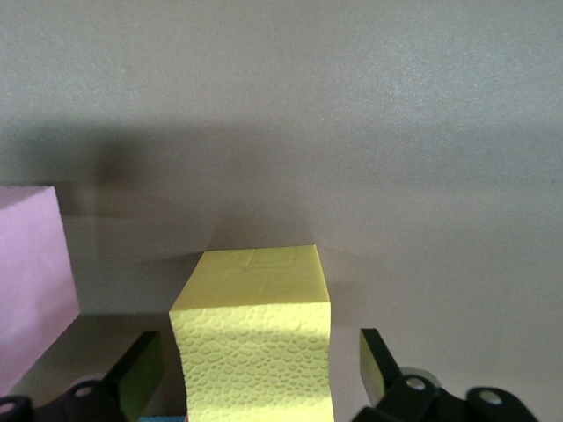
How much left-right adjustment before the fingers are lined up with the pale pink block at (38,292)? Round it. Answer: left 10 centimetres
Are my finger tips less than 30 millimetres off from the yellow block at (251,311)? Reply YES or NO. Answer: NO
